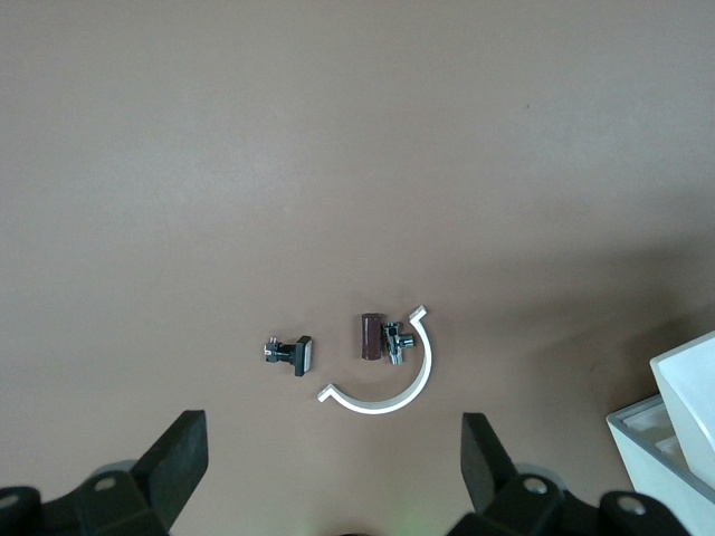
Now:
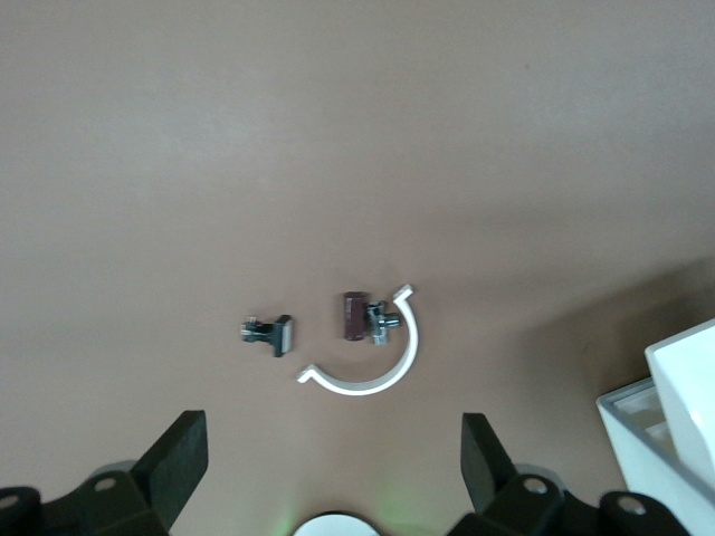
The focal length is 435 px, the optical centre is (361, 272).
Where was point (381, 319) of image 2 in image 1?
[397, 340]
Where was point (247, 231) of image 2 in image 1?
[271, 256]
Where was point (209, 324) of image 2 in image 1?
[232, 345]
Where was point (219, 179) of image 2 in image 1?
[246, 208]
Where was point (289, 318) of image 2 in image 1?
[309, 339]
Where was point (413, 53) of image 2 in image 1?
[425, 94]
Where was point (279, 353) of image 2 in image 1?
[300, 372]
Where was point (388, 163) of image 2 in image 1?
[402, 193]
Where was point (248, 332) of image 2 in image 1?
[269, 352]
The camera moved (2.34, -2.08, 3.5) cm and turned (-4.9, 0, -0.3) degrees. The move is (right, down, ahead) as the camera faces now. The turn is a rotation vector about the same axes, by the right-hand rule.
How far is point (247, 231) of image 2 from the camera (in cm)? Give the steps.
Match in image 1: (271, 256)
Lens distortion: small
With the camera's turn undone = (271, 256) rotated by (4.9, 0, 0.3) degrees = (271, 218)
Disparity in x = 271 - 247 = 24 px
Pixels from centre = 271 - 361 = -90 px
Depth = (focal length * move right - pixels from centre * move ahead) / disparity = (435 * 2.34 - (-90) * 3.5) / 24 = (1017.9 - (-315)) / 24 = 1332.9 / 24 = 55.5 cm
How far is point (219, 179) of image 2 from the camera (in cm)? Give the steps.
Match in image 1: (246, 208)
Lens distortion: small
With the camera's turn undone = (246, 208) rotated by (4.9, 0, 0.3) degrees = (245, 169)
Disparity in x = 245 - 219 = 26 px
Pixels from centre = 245 - 361 = -116 px
Depth = (focal length * move right - pixels from centre * move ahead) / disparity = (435 * 2.34 - (-116) * 3.5) / 26 = (1017.9 - (-406)) / 26 = 1423.9 / 26 = 54.8 cm
